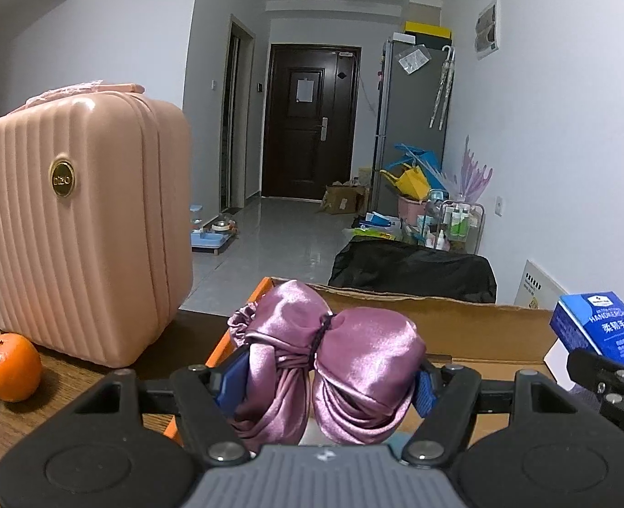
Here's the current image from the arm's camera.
Q: I'd like to know the distance between the pink suitcase located at column 73, row 227 and pixel column 571, row 116.
A: The estimated distance from pixel column 571, row 116 to the pink suitcase located at column 73, row 227 is 1.32 m.
Q: I'd like to know the distance between pixel column 251, row 82 and the table located at column 78, row 373.
A: The estimated distance from the table located at column 78, row 373 to pixel column 251, row 82 is 3.90 m.
Q: I'd like to know the distance between pixel column 130, row 62 and pixel column 458, row 165.
A: The estimated distance from pixel column 458, row 165 to pixel column 130, row 62 is 2.57 m.
Q: I'd like to know the distance between pixel column 309, row 146 and pixel column 230, row 42.
A: The estimated distance from pixel column 230, row 42 to pixel column 309, row 146 is 1.78 m.
